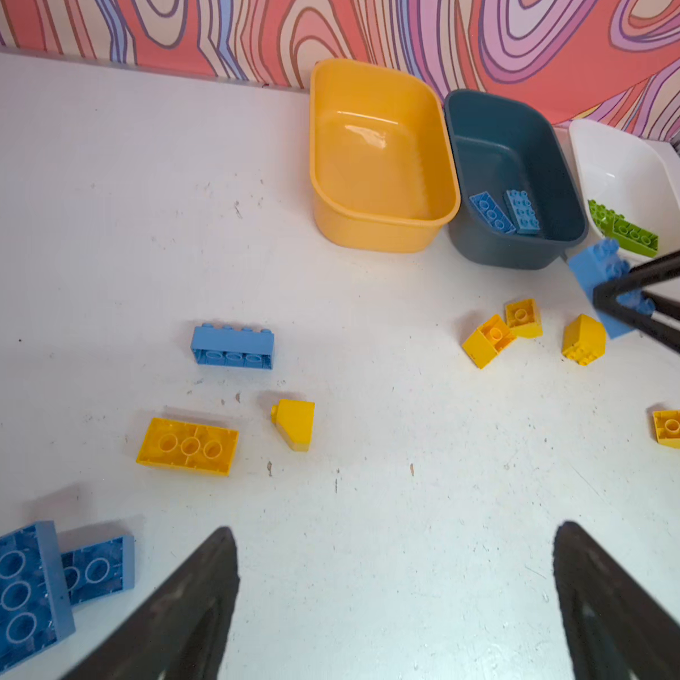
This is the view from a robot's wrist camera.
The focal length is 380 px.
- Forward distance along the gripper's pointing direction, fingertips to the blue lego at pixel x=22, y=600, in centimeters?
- About 7.0 cm.
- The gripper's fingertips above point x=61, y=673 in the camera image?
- Yes.
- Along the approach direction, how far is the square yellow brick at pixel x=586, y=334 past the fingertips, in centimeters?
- About 31.6 cm.
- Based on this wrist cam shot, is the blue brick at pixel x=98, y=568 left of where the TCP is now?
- Yes.
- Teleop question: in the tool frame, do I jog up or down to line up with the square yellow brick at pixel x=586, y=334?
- Down.
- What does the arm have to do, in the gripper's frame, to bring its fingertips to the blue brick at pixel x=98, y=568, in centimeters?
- Left 18.5 cm, down 14.7 cm, forward 9.6 cm.
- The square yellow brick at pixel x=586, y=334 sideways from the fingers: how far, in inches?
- Right 8.8 in.
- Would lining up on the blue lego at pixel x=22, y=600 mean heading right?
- No.
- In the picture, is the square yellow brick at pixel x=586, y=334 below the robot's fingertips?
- No.
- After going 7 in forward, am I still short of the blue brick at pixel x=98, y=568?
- No.
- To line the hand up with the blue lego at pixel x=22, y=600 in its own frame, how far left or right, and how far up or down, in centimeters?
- Left 20.6 cm, down 13.4 cm.
